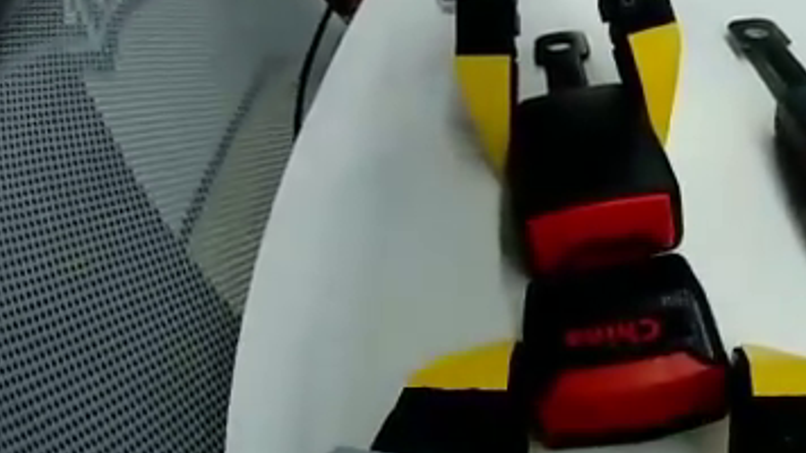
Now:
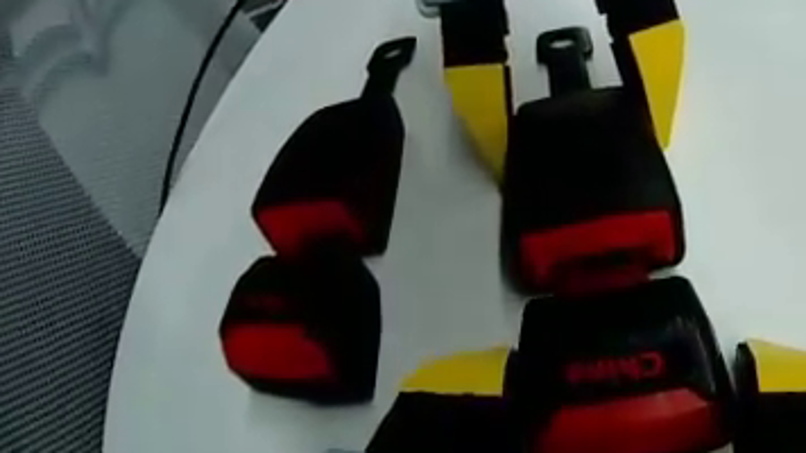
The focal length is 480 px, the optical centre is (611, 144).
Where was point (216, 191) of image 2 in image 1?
[356, 203]
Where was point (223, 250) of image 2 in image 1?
[401, 277]
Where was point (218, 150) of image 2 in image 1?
[339, 153]
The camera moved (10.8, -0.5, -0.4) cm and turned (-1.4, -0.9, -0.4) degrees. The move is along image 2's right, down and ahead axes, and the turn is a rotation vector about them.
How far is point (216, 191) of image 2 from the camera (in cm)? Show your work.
Same point in image 1: (356, 203)
Lens distortion: too large to triangulate
Depth: about 19.7 cm
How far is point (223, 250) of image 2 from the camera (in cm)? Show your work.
Same point in image 1: (401, 277)
Lens distortion: too large to triangulate
Depth: about 16.7 cm
